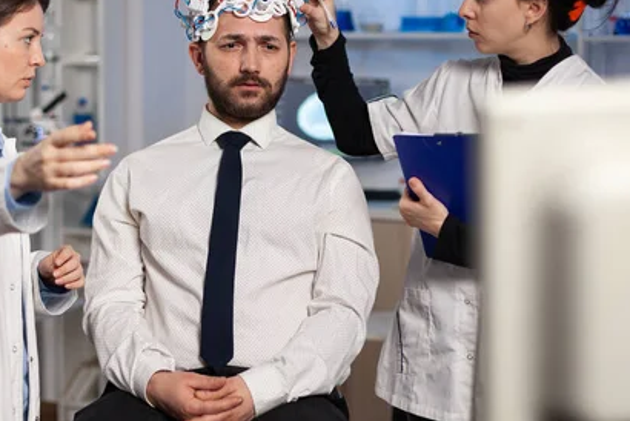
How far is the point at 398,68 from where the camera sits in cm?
436

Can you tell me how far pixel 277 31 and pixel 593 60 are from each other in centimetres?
229

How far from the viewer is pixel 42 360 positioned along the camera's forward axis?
409 centimetres

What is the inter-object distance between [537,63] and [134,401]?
3.17 ft

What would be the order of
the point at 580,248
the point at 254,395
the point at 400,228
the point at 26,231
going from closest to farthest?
the point at 580,248
the point at 26,231
the point at 254,395
the point at 400,228

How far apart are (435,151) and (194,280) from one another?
1.62 ft

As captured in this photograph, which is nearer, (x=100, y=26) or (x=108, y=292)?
(x=108, y=292)

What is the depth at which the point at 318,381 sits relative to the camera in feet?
6.33

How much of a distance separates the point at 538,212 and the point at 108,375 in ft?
4.93

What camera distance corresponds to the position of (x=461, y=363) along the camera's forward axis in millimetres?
2029

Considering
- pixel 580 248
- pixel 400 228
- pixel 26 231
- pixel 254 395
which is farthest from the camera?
pixel 400 228

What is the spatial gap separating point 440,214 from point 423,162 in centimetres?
10

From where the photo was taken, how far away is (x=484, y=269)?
1.89 ft

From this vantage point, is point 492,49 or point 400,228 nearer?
point 492,49

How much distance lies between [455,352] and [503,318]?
1488mm

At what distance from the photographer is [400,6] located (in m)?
4.36

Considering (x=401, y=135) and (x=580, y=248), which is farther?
(x=401, y=135)

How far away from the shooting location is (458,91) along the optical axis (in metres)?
2.14

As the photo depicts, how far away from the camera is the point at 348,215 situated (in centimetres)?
208

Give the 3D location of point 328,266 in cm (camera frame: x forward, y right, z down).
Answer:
(204, 2, 10)

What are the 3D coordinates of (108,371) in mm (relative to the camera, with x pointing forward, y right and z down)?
(1944, -368, 286)

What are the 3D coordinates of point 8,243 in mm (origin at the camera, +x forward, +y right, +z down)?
(1835, -518, 56)

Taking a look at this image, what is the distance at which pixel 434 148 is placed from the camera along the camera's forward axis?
1907mm
